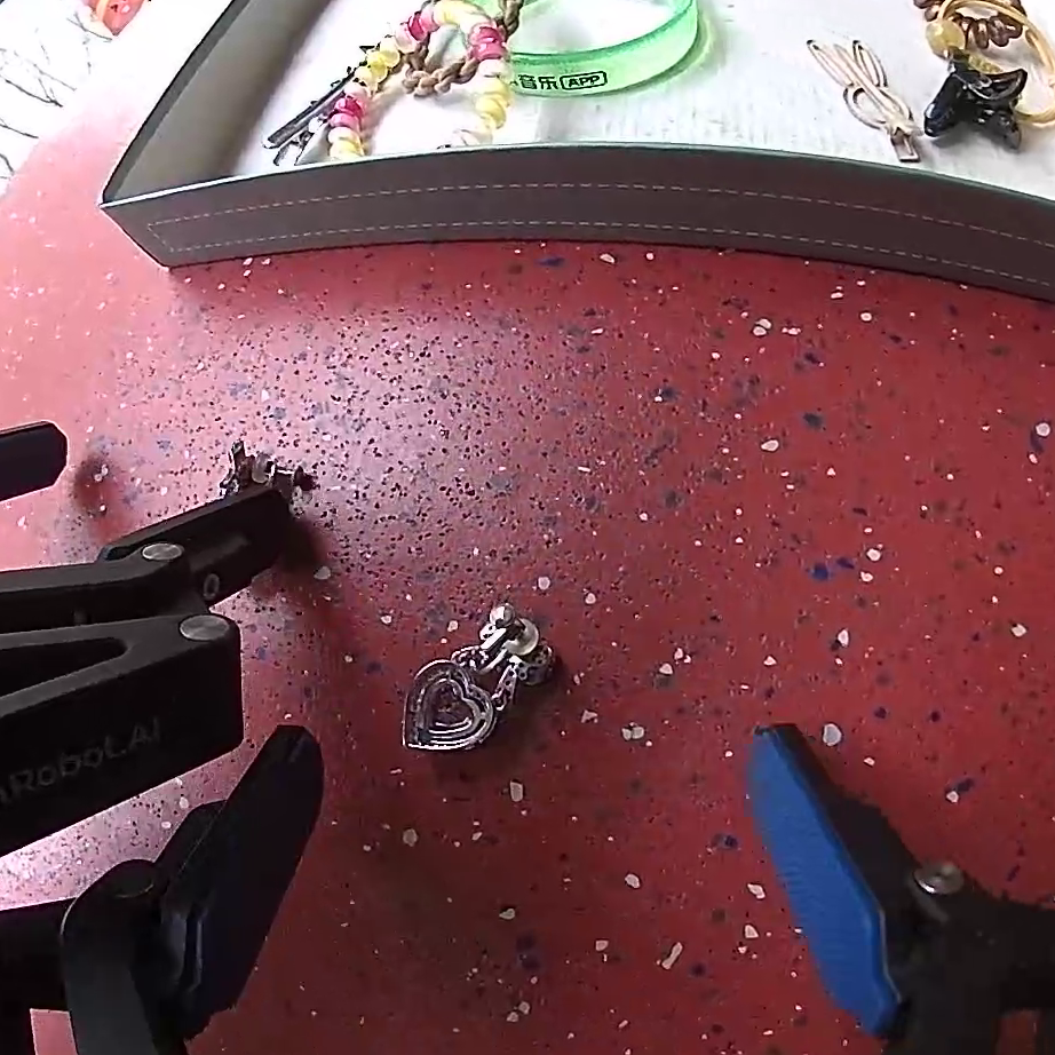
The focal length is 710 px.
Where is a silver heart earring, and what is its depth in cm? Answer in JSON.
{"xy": [463, 684], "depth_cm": 13.3}
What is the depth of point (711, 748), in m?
0.126
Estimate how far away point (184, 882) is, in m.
0.070
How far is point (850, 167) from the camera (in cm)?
11.4
